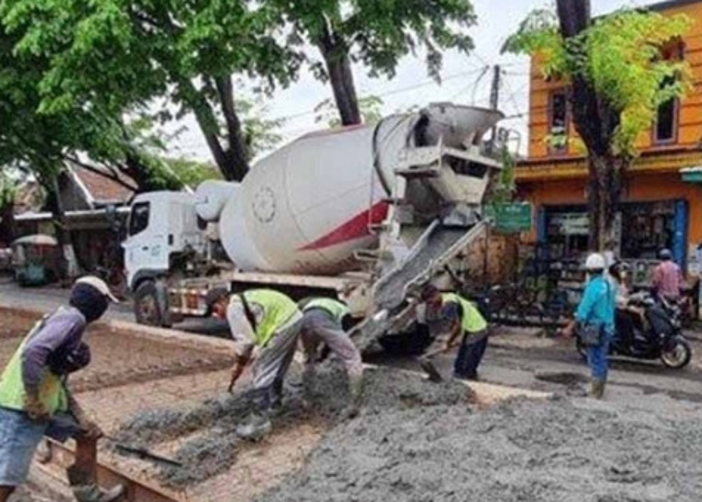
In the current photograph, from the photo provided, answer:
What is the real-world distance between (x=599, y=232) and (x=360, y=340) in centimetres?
593

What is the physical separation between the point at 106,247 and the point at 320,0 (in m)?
21.0

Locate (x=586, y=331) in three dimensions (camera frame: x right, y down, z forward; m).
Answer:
(2.50, 0.85, 6.88)

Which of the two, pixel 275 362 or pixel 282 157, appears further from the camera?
pixel 282 157

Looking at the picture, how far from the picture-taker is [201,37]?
29.2ft

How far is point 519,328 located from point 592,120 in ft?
13.0

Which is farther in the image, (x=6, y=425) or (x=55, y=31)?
(x=55, y=31)

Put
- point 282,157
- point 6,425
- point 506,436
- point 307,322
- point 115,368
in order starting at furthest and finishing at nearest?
point 282,157
point 115,368
point 307,322
point 506,436
point 6,425

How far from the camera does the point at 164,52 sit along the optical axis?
9996 mm

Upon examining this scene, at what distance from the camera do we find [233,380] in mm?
5347

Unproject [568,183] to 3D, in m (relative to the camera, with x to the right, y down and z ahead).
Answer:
(5.08, -1.56, 15.26)

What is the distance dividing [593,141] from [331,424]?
8.13 metres

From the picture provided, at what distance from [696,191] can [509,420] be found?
10.7 m

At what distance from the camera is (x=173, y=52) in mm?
9843

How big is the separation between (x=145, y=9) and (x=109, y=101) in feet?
4.89

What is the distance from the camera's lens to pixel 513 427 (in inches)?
188

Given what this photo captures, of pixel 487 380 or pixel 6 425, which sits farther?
pixel 487 380

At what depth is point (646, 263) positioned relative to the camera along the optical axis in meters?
12.9

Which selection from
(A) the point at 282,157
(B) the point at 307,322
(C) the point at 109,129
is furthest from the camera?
(C) the point at 109,129

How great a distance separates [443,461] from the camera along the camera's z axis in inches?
166

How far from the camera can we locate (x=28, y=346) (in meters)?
3.56

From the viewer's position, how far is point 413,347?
32.4ft

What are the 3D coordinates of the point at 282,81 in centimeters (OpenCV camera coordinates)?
(-124, -307, 1206)
